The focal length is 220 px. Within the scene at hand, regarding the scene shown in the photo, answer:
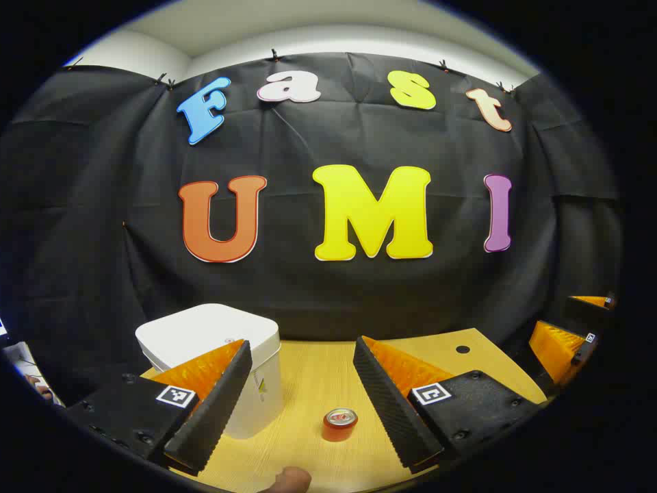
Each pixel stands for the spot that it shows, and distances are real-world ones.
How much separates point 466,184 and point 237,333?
2.479 ft

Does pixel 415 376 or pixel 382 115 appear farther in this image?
pixel 382 115

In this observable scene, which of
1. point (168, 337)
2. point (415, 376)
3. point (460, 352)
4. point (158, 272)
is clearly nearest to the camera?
point (415, 376)

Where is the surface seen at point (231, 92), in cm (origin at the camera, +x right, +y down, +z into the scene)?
(-34.6, -68.0, 57.8)

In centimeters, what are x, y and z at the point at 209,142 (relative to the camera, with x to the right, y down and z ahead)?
(-38.8, -40.7, 57.9)

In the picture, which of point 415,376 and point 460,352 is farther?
point 460,352

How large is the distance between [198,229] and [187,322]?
1.267 ft

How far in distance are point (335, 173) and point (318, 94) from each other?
14.12 inches

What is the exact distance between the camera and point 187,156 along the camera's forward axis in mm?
576

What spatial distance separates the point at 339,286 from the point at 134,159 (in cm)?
95.6

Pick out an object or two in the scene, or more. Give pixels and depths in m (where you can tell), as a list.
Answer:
- table (315, 383): 0.458 m
- white desktop bin (211, 335): 0.264 m
- red pop can (339, 424)

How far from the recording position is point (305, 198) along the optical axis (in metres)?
0.584

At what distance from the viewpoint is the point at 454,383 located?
0.068 metres

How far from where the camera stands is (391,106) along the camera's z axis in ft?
1.884

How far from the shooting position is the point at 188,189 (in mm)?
573

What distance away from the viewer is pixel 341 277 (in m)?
0.594

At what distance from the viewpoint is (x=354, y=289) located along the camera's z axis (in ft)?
1.970

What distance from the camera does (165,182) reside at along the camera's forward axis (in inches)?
22.44
